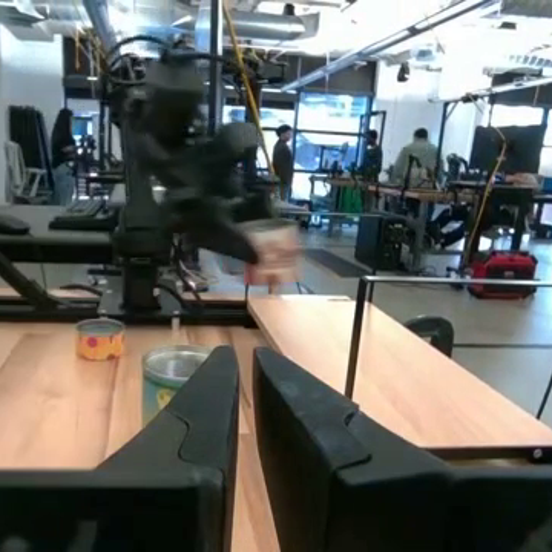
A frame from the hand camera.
Input: Quick check: fingertips to the black frame rail near (542, 454), along the approach axis, how far in cm? Answer in JSON.
Output: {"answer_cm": 22.8}
Input: To get my fingers lined up with the black frame rail near (542, 454), which way and how far do I move sideways in cm? Answer in JSON. Count right as positive.
Output: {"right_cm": 26.3}
